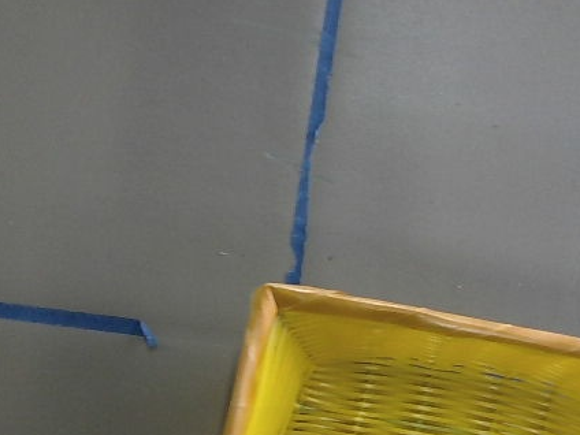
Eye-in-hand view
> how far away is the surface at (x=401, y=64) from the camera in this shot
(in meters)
I'd say 0.418 m.
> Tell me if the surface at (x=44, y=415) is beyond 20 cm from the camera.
Yes.
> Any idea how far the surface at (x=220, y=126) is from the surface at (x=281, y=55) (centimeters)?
It comes to 6.2 cm.
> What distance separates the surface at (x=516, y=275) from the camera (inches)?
Looks like 15.5 in.
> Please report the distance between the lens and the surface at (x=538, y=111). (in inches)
The surface at (x=538, y=111) sits about 16.1 in away.
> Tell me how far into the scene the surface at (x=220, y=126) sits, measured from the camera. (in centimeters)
I'd estimate 41.4 cm.
